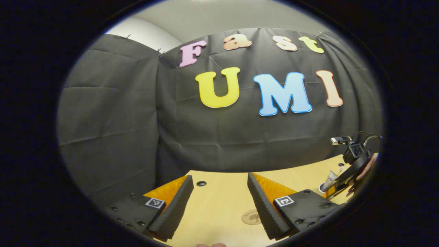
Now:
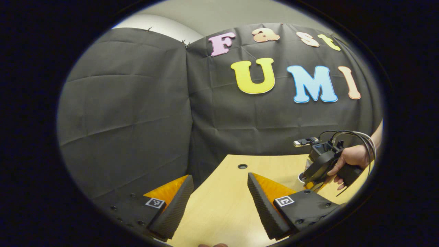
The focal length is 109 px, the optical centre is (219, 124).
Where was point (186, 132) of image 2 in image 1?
[152, 146]
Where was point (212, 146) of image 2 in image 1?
[178, 161]
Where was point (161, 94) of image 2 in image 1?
[127, 107]
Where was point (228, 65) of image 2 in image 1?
[193, 76]
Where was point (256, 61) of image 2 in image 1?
[221, 71]
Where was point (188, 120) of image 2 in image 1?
[154, 134]
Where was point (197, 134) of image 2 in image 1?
[163, 148]
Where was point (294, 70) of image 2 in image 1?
[261, 79]
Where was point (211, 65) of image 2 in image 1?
[177, 76]
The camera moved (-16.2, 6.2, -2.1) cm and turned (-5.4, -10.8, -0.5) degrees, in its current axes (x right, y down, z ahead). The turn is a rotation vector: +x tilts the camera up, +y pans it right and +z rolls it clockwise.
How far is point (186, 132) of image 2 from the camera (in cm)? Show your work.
Same point in image 1: (152, 146)
Lens distortion: too large to triangulate
Depth by eye: about 114.8 cm
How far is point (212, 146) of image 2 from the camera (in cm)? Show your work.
Same point in image 1: (178, 161)
Lens distortion: too large to triangulate
Depth by eye: about 114.1 cm
